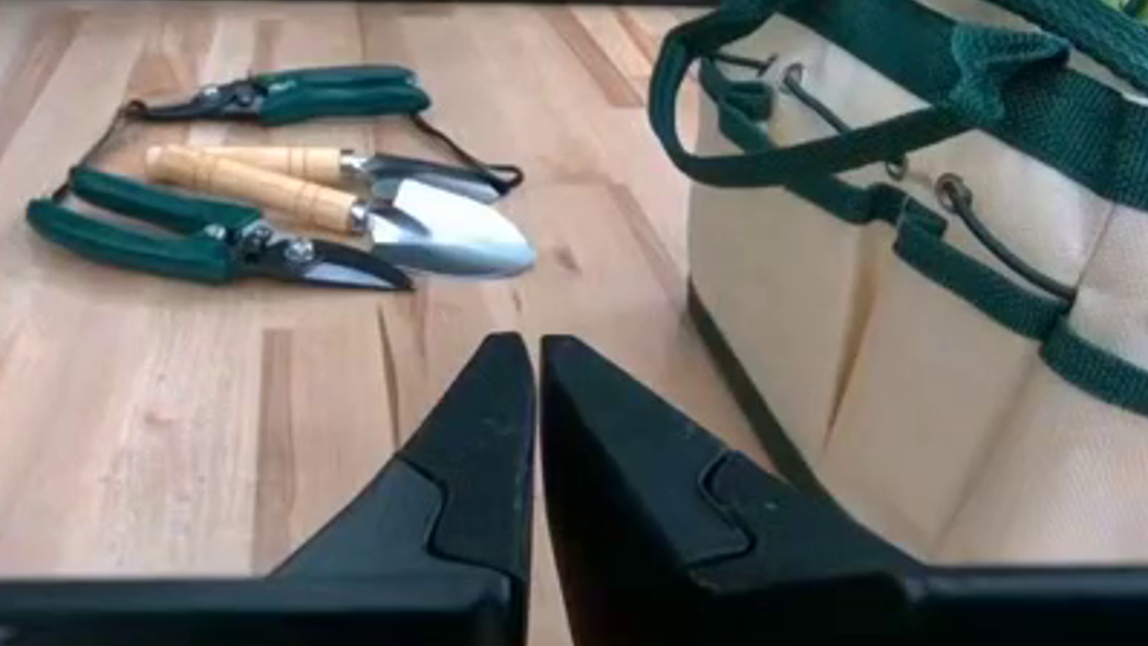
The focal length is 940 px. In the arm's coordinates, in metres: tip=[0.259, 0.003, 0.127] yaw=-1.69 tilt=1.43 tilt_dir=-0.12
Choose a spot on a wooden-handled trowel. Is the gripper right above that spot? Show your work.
Wooden-handled trowel: at (379, 217)
Where the gripper would land: below the picture
Offset right in the picture ~ -0.045 m
Offset up in the picture ~ 0.274 m
Picture right, in the arm's axes = (cos(yaw), sin(yaw)) = (cos(-1.69), sin(-1.69)) = (-0.119, -0.993)
Picture up, in the arm's axes = (-sin(yaw), cos(yaw)) = (0.993, -0.119)
Move = offset right * picture right + offset up * picture up = -0.045 * (-0.119, -0.993) + 0.274 * (0.993, -0.119) = (0.277, 0.012) m
New position = tip + move = (0.259, 0.003) + (0.277, 0.012) = (0.536, 0.015) m
Length of the move = sqrt(0.277**2 + 0.012**2) = 0.277 m
Lined up (within 0.02 m)? 0.277 >= 0.02, so no
